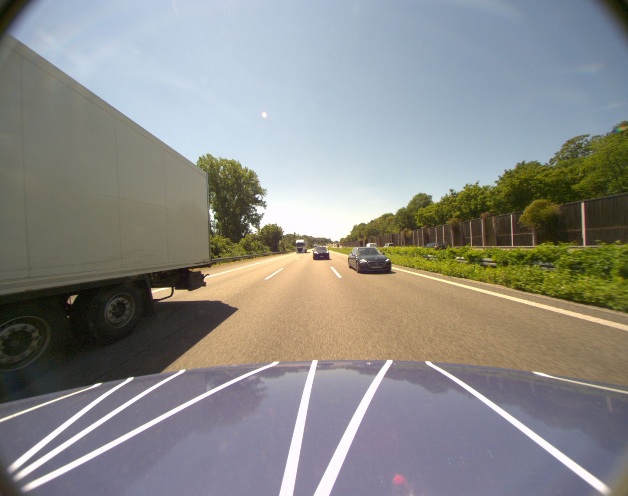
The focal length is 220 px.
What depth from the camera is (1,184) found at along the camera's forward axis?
7.86 feet

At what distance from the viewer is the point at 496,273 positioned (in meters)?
8.72

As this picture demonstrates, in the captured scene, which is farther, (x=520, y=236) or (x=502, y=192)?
(x=502, y=192)

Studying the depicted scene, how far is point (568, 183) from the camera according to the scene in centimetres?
2891

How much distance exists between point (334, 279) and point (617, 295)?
28.1 ft

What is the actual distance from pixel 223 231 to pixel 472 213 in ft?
237

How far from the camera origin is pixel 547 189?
31.2 meters

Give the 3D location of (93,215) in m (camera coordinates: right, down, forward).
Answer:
(-3.36, -0.53, 3.33)

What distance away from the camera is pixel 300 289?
29.2 feet

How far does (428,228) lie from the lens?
183ft

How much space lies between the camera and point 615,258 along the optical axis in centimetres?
574

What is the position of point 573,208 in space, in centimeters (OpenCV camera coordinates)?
(2790, -453, 2383)

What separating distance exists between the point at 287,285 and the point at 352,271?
19.9 feet

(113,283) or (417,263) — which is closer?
(113,283)

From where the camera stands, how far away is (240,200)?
74.2 m

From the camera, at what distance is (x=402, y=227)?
71258mm

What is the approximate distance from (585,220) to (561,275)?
85.7ft

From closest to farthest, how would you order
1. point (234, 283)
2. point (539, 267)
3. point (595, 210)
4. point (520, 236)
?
point (539, 267)
point (234, 283)
point (595, 210)
point (520, 236)

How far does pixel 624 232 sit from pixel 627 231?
0.80 feet

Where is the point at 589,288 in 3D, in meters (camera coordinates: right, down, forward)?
(6.74, 0.93, 5.41)

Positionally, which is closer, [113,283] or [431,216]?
[113,283]

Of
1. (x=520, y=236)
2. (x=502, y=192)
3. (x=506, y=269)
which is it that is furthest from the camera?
(x=502, y=192)

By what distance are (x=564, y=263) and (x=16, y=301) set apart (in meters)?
11.2
